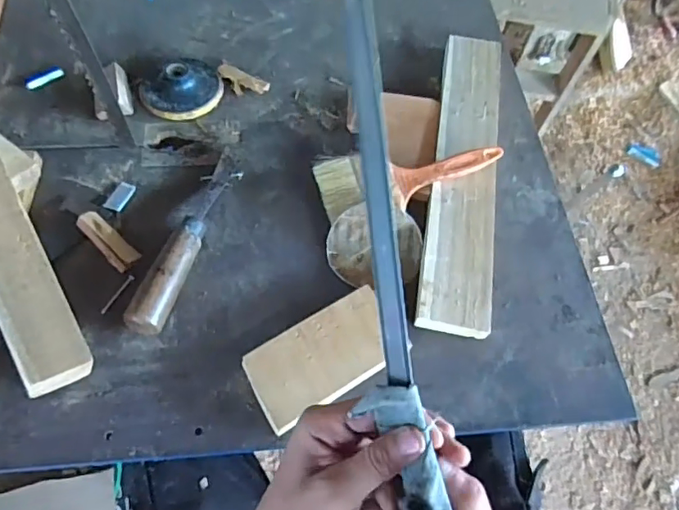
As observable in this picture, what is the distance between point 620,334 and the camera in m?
1.35

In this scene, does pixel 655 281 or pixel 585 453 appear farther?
pixel 655 281

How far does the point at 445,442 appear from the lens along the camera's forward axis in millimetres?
266

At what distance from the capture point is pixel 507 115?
0.63 meters

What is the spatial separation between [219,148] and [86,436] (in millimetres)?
313

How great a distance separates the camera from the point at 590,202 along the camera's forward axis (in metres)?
1.60

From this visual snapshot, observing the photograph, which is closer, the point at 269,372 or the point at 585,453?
the point at 269,372

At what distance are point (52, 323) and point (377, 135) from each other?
314 millimetres

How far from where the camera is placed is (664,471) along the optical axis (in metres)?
1.19

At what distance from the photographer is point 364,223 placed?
1.711ft

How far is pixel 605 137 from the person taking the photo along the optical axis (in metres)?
1.73

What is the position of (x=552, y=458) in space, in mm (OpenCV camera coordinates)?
(480, 459, 1179)

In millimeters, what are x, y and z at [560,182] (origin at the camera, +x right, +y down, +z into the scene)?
(693, -227, 1638)

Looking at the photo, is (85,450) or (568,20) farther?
(568,20)

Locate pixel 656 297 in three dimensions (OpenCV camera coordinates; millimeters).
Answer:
(870, 116, 1435)

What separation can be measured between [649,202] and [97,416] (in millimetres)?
1683

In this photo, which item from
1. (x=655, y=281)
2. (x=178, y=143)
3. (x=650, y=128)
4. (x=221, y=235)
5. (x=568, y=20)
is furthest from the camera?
(x=650, y=128)

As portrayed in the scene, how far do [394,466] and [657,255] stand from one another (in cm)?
155.4

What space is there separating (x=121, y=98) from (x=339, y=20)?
299 mm

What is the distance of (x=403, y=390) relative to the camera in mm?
253

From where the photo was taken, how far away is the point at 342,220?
0.52 meters

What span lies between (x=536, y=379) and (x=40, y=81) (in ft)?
2.02

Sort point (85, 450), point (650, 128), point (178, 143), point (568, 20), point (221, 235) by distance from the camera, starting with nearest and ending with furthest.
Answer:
point (85, 450) → point (221, 235) → point (178, 143) → point (568, 20) → point (650, 128)
